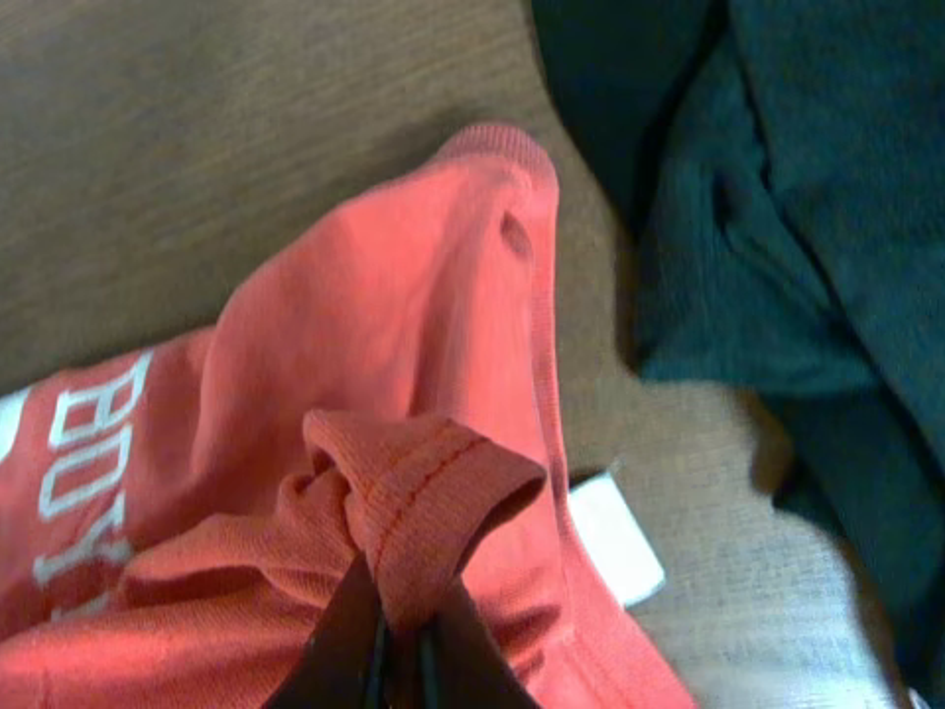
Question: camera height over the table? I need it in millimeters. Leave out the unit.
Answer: 197

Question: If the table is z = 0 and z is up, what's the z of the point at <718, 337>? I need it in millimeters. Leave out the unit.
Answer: 21

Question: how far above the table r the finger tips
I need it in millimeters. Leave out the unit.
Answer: 104

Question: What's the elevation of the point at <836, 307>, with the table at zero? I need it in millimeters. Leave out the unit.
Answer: 27

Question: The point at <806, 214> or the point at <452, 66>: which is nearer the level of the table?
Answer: point at <452, 66>

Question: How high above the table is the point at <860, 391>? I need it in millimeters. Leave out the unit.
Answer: 24

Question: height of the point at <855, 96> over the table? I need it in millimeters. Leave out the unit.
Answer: 26

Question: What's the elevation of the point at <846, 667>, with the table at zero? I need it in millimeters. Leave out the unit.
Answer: 0

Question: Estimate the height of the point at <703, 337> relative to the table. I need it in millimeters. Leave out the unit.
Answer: 20

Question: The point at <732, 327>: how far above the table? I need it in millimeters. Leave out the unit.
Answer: 23

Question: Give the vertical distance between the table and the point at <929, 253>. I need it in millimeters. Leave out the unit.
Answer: 33

